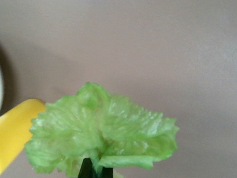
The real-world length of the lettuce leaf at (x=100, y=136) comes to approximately 104 millimeters.
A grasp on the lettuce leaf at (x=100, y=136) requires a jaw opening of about 59 millimeters.
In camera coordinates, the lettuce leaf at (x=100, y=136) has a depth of 139 millimeters.
